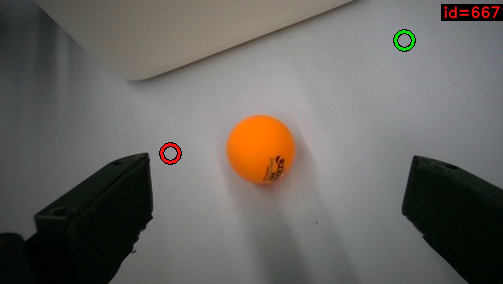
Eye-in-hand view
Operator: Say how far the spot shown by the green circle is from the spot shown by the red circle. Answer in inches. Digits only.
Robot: 7.8
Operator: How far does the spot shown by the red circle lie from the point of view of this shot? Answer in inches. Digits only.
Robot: 7.3
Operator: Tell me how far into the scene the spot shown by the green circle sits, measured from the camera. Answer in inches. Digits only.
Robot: 7.9
